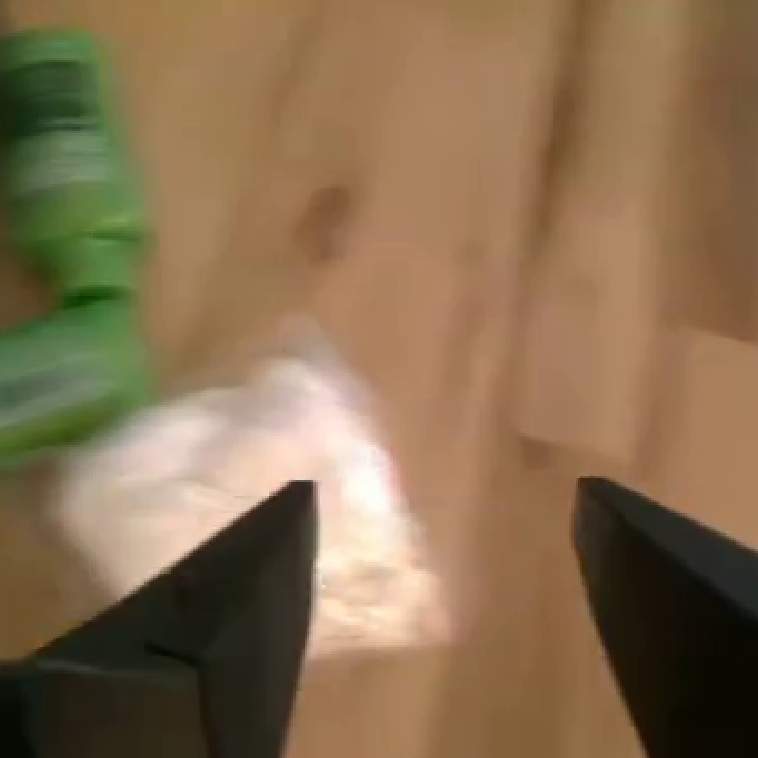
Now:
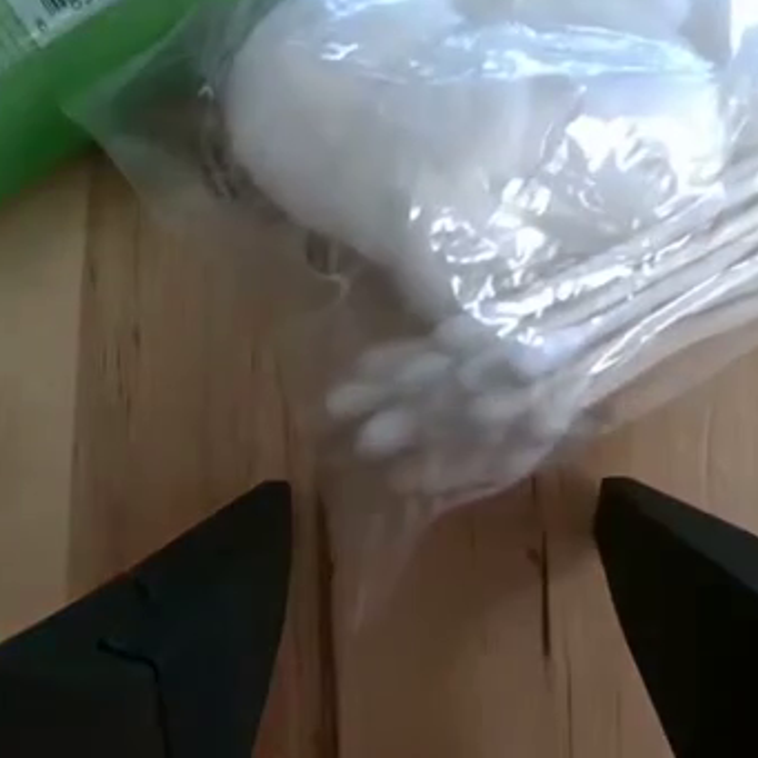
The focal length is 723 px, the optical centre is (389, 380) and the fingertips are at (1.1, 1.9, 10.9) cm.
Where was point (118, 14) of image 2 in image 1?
[29, 427]
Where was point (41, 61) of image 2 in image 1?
out of view
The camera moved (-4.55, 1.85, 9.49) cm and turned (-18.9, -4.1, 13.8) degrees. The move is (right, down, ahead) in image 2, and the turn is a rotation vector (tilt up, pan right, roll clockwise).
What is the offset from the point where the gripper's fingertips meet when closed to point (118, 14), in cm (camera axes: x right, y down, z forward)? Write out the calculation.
Match in image 1: (29, 427)
Lens distortion: small
Without the rotation = (29, 427) rotated by (18.9, 4.1, -13.8) degrees = (79, 267)
Disparity in y = 267 - 14 = 253 px
Pixels from centre = 267 - 380 = -113 px
Depth = (focal length * move down - pixels from centre * move ahead) / disparity = (723 * 1.85 - (-113) * 9.49) / 253 = (1337.55 - (-1072.37)) / 253 = 2409.92 / 253 = 9.5 cm
Right of the camera = (x - centre x) * depth / focal length = (118 - 389) * 9.5 / 723 = -3.6 cm
Down from the camera = (y - centre y) * depth / focal length = (14 - 380) * 9.5 / 723 = -4.8 cm
From the fingertips = (right, down, depth) - fingertips = (-3.6, -4.8, 9.5) - (1.1, 1.9, 10.9) = (-4.7, -6.7, -1.4) cm
Between the fingers? no
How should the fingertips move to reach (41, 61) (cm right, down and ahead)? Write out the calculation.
Match in image 1: out of view, so can't triangulate
Depth ~ 9.4 cm
Right of the camera = (x - centre x) * depth / focal length = (41 - 389) * 9.4 / 723 = -4.5 cm
Down from the camera = (y - centre y) * depth / focal length = (61 - 380) * 9.4 / 723 = -4.1 cm
From the fingertips = (right, down, depth) - fingertips = (-4.5, -4.1, 9.4) - (1.1, 1.9, 10.9) = (-5.6, -6.0, -1.5) cm
Between the fingers? no
